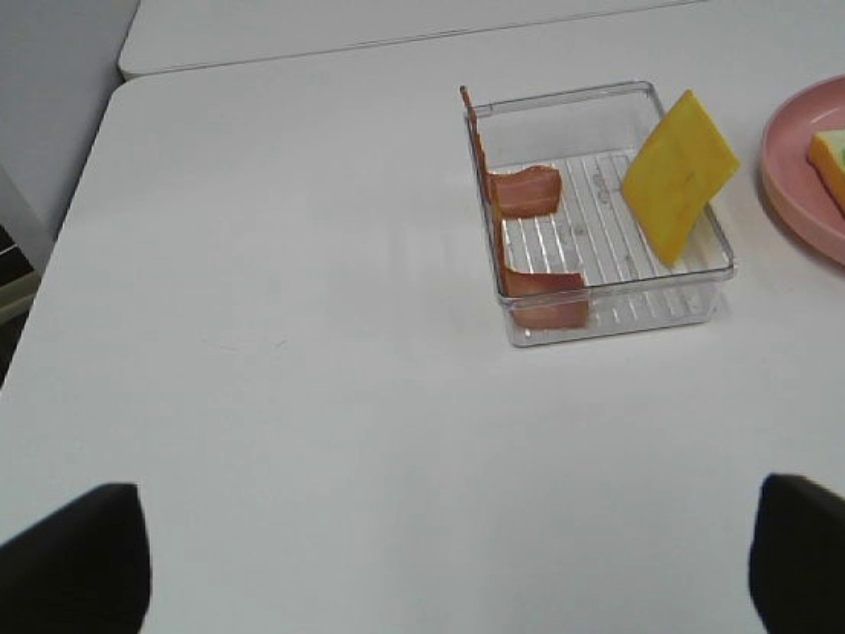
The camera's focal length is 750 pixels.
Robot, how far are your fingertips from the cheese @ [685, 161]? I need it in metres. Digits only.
0.399
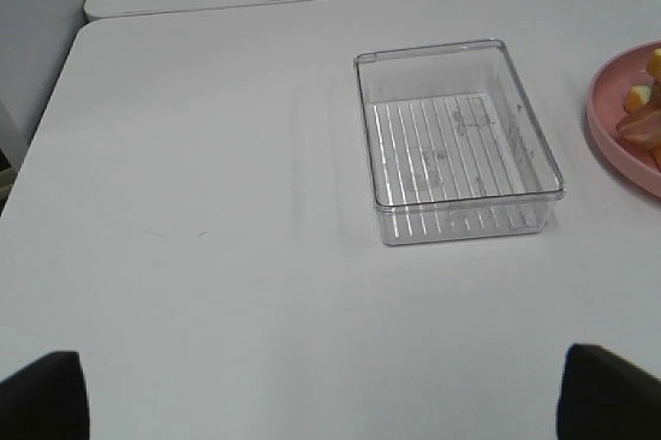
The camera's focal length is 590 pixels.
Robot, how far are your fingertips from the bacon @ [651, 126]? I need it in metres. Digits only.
0.445
